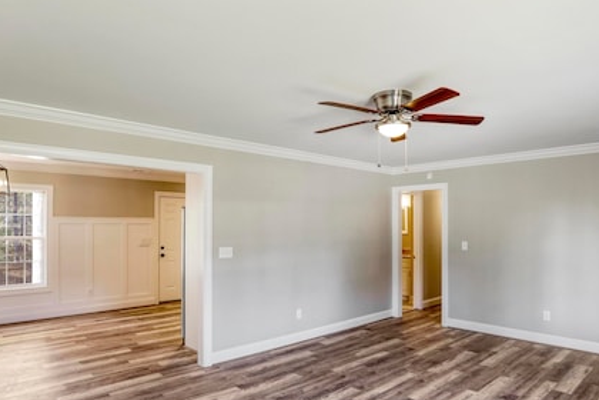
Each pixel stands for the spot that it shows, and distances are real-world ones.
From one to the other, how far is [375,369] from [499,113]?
2.84 m

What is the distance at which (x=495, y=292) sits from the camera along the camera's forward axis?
5476 mm

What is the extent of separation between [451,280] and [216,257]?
3611mm

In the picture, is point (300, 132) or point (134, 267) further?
point (134, 267)

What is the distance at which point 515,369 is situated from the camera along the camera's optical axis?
13.6 feet

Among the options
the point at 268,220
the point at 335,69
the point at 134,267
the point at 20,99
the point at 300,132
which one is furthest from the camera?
the point at 134,267

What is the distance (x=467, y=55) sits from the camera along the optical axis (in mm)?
2367

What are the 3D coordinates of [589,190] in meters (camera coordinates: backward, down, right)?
(-4.76, -0.10, 3.54)

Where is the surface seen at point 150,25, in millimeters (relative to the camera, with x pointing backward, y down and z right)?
(-2084, -873, -747)

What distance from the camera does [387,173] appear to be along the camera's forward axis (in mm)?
6597

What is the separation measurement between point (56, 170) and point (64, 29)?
5.63 meters

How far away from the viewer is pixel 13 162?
642cm

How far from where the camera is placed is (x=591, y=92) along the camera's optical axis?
2952mm

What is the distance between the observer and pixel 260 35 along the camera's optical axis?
216 cm

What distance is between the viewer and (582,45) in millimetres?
2222

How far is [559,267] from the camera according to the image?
4924 mm

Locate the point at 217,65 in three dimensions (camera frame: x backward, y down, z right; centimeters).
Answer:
(-256, -83, -51)

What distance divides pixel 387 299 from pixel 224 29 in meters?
5.39

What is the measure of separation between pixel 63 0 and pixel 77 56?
2.08ft

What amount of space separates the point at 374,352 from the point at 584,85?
3.50 m

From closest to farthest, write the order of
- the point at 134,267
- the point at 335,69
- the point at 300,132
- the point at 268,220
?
1. the point at 335,69
2. the point at 300,132
3. the point at 268,220
4. the point at 134,267

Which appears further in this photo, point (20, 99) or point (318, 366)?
point (318, 366)

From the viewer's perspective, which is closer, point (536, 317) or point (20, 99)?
point (20, 99)
